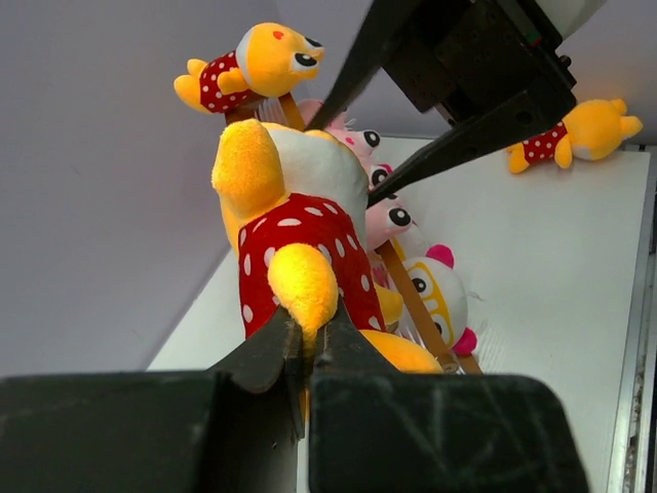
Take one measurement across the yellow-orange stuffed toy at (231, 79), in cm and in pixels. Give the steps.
Physical span ≈ 19.5 cm
Edge pixels: (186, 103), (310, 39)
Span in the image = √((310 − 186)² + (103 − 39)²) = 140 px
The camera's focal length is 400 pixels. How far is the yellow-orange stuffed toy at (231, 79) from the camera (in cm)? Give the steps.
Distance from the camera = focal length × physical span ÷ span in the image = 400 × 19.5 ÷ 140 = 55.7 cm
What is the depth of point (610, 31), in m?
0.611
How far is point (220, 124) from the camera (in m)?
0.780
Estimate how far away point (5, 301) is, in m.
0.533
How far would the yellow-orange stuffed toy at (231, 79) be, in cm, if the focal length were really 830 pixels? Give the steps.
Distance from the camera = focal length × physical span ÷ span in the image = 830 × 19.5 ÷ 140 = 115.6 cm
